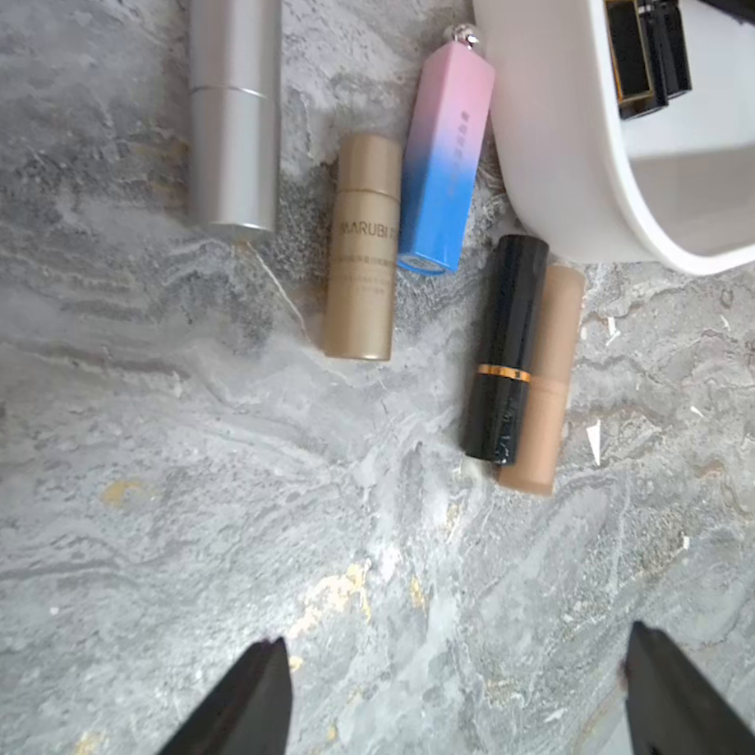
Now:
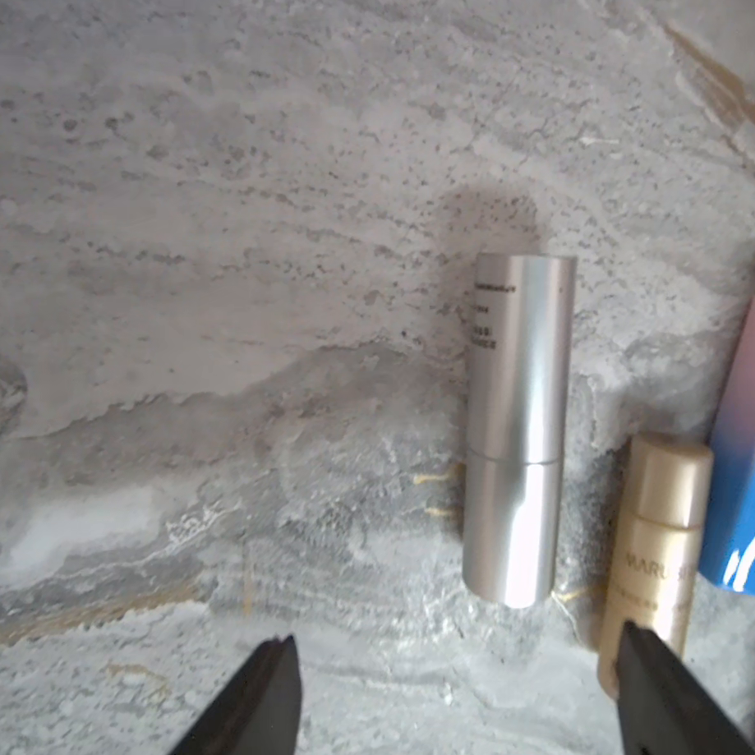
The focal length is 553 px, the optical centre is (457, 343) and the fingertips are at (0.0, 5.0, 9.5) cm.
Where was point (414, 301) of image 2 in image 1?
out of view
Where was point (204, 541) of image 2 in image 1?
out of view
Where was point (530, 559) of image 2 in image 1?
[248, 178]
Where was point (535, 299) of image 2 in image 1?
out of view
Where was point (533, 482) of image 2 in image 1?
[250, 111]
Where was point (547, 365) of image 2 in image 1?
[260, 13]
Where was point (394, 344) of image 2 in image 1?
[109, 8]
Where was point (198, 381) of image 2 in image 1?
out of view
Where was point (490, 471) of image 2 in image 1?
[210, 100]
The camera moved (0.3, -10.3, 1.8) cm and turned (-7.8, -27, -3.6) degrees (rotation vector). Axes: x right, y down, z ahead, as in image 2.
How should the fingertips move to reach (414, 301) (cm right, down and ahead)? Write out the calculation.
In image 1: out of view, so can't triangulate
Depth by eye ≈ 13.2 cm
Right of the camera = (x − centre x) × depth ÷ focal length = (414 − 457) × 13.2 ÷ 553 = -1.0 cm
Down from the camera = (y − centre y) × depth ÷ focal length = (301 − 343) × 13.2 ÷ 553 = -1.0 cm
Offset = (right, down, depth) − fingertips = (-1.0, -1.0, 13.2) − (0.0, 5.0, 9.5) = (-1.0, -6.0, 3.7) cm
Is that point where the fingertips would close? no
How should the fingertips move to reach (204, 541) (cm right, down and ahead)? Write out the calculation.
In image 1: out of view, so can't triangulate
Depth by eye ≈ 13.2 cm
Right of the camera ≈ -6.0 cm
Down from the camera ≈ 4.4 cm
Offset = (right, down, depth) − fingertips = (-6.0, 4.4, 13.2) − (0.0, 5.0, 9.5) = (-6.0, -0.6, 3.7) cm
Is that point where the fingertips would close? no
